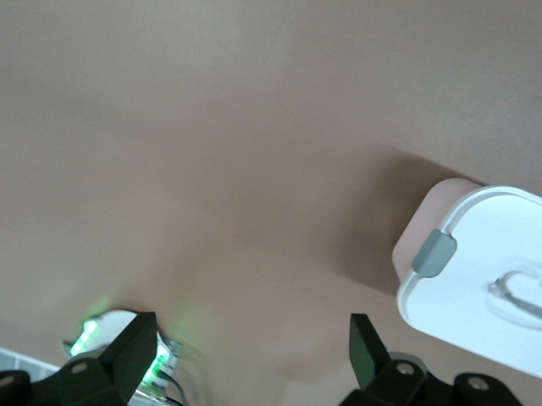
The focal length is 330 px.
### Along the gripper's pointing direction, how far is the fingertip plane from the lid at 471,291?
The forward distance from the fingertips along the gripper's pointing direction to the lid at 471,291 is 28.0cm.

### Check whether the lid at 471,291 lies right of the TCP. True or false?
True.

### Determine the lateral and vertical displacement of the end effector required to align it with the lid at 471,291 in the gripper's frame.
Aligning the claw with the lid at 471,291 in the gripper's own frame takes 28.3cm right and 8.0cm down.

